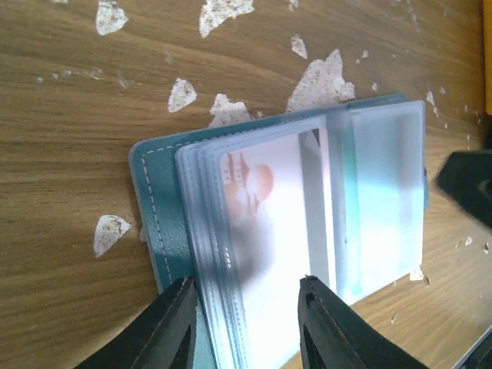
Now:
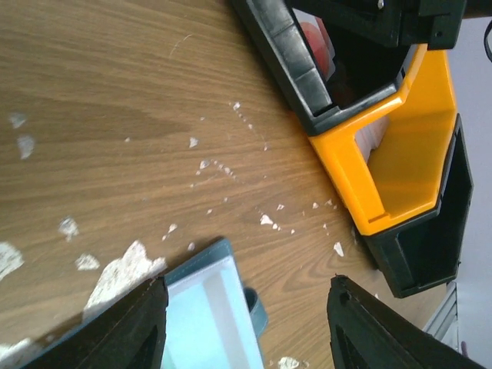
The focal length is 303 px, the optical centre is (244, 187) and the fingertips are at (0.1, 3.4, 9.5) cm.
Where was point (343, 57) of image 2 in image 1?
out of view
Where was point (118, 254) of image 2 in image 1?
[322, 53]
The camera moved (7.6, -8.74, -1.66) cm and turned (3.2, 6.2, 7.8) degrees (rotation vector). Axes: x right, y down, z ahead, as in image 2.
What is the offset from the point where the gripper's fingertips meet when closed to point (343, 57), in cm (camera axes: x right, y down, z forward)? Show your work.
Match in image 1: out of view, so can't triangulate
Estimated depth ≈ 25.0 cm
Right of the camera ≈ 8.2 cm
Down from the camera ≈ -10.9 cm
Offset = (right, down, depth) - fingertips = (8.2, -10.9, 25.0) - (0.1, 3.4, 9.5) = (8.1, -14.3, 15.5) cm
Would the fingertips close on that exact spot? no
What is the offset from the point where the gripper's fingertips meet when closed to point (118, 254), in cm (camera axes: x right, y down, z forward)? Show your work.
Match in image 1: (322, 53)
Lens distortion: small
Corrected for the turn = (322, 53) rotated by (-3.2, -6.2, -7.8) degrees = (270, 68)
Shift in y = 68 - 254 = -186 px
Pixels from centre = 68 - 187 = -119 px
Depth = (focal length · move down - pixels from centre · move ahead) / shift = (303 · (-8.74) - (-119) · (-1.66)) / (-186) = (-2648.22 - 197.54) / (-186) = -2845.76 / (-186) = 15.3 cm
Right of the camera = (x - centre x) · depth / focal length = (118 - 244) · 15.3 / 303 = -6.4 cm
Down from the camera = (y - centre y) · depth / focal length = (254 - 187) · 15.3 / 303 = 3.4 cm
Offset = (right, down, depth) - fingertips = (-6.4, 3.4, 15.3) - (0.1, 3.4, 9.5) = (-6.5, 0.0, 5.8) cm
Would the fingertips close on that exact spot? no
